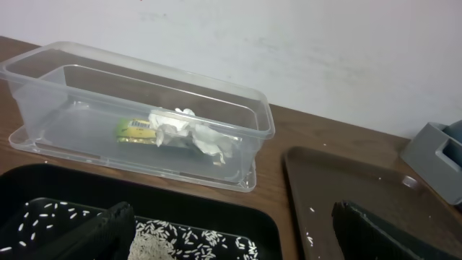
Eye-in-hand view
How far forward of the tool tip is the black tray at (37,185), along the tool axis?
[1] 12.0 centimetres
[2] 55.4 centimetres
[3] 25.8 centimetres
[1] 12.0 centimetres
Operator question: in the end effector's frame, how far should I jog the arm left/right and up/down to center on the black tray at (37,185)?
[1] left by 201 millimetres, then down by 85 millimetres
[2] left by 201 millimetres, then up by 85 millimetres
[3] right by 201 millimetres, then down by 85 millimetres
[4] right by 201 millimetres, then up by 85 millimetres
[1] left by 201 millimetres, then down by 85 millimetres
